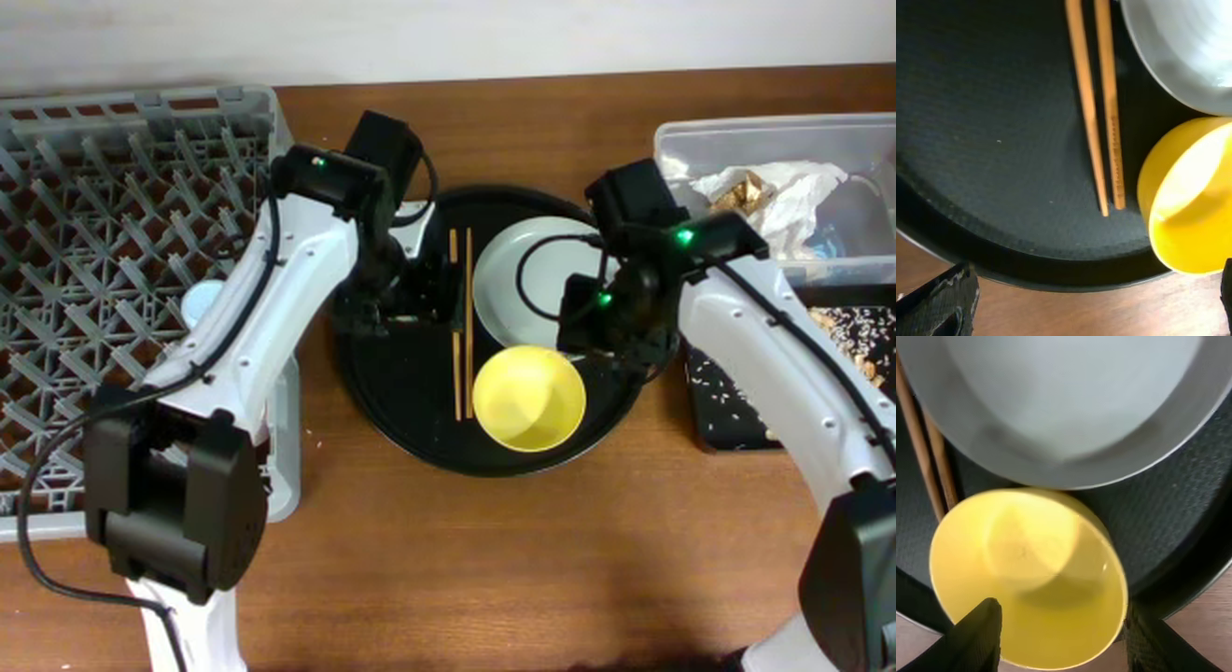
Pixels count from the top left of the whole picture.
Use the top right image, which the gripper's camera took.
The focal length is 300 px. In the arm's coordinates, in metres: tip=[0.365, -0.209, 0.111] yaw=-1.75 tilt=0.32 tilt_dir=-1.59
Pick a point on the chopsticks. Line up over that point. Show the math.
Chopsticks: at (1110, 111)
Spot straight below the gripper: (1045, 151)
Gap right in the image ~ 0.042 m
Gap up in the image ~ 0.025 m
Image right, in the arm's axes = (cos(yaw), sin(yaw)) = (cos(-1.75), sin(-1.75)) = (-0.178, -0.984)
Image up, in the arm's axes = (-sin(yaw), cos(yaw)) = (0.984, -0.178)
Move = gap right * image right + gap up * image up = 0.042 * (-0.178, -0.984) + 0.025 * (0.984, -0.178) = (0.017, -0.046) m
New position = tip + move = (0.365, -0.209) + (0.017, -0.046) = (0.382, -0.255) m
Distance to move = sqrt(0.017**2 + (-0.046)**2) = 0.049 m
Lined up before moving (within 0.02 m)? 0.049 >= 0.02, so no
